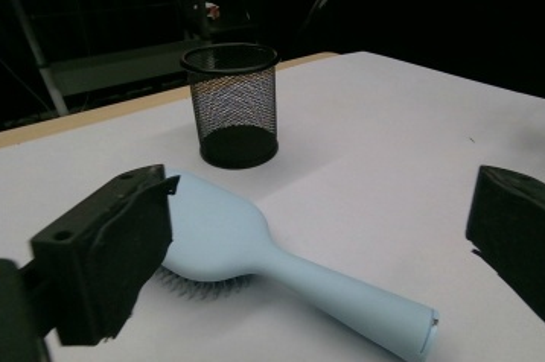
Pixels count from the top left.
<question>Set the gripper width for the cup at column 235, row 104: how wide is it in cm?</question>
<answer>7.3 cm</answer>
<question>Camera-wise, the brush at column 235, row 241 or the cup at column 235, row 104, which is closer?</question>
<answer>the brush</answer>
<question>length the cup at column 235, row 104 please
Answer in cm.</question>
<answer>12.5 cm</answer>
